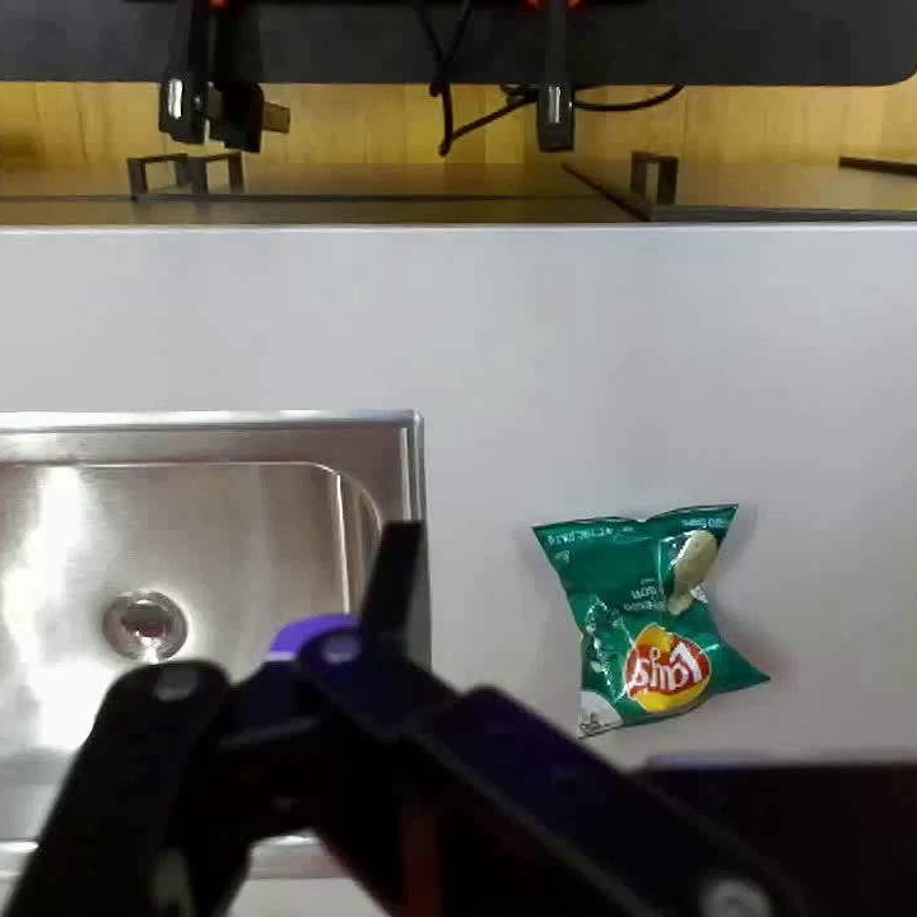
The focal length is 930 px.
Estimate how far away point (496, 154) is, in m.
1.218
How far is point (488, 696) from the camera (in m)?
0.099
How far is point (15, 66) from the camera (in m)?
0.734
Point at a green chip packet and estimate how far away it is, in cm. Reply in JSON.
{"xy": [653, 618], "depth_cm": 62.0}
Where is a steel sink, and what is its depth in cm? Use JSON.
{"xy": [227, 548], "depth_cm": 64.9}
